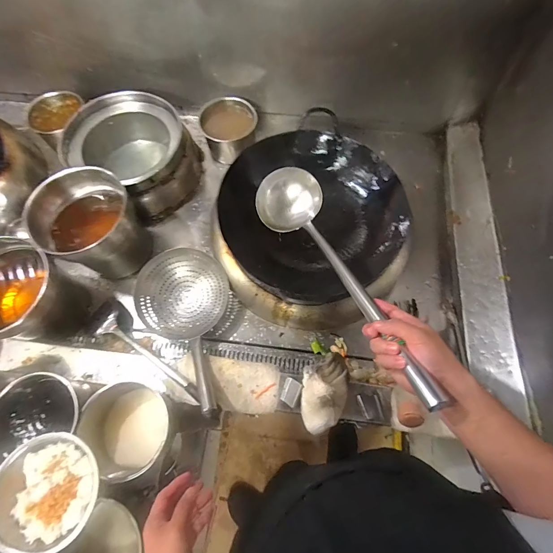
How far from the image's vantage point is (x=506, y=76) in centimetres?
90.5

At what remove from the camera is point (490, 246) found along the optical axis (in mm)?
864

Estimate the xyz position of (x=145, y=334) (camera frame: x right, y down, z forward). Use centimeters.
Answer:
(-35.5, 15.9, 90.4)

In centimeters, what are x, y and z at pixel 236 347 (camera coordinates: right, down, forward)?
(-10.4, 18.6, 87.0)

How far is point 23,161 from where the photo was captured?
1.04 meters

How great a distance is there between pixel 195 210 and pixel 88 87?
0.58 m

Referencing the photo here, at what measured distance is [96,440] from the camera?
26.15 inches

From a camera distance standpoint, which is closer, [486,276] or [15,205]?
[486,276]

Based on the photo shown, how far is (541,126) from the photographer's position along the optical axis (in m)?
0.82

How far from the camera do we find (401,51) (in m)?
1.11

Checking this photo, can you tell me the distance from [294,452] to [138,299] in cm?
98.4

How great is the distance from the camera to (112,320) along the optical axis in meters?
0.85

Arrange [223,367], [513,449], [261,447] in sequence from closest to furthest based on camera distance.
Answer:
[513,449], [223,367], [261,447]

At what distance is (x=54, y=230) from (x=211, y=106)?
21.39 inches

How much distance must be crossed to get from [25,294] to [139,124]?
0.57 meters

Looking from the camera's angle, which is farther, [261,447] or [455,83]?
[261,447]

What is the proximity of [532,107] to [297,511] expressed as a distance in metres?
1.05

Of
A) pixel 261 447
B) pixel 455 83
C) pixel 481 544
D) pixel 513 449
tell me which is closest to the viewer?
pixel 481 544

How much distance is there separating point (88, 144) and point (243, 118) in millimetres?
461

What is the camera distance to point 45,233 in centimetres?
80.3

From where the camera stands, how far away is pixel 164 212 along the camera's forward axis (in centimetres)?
100.3

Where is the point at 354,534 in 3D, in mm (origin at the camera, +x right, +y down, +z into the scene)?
(70, 234, 302)

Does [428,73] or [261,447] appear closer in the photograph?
[428,73]
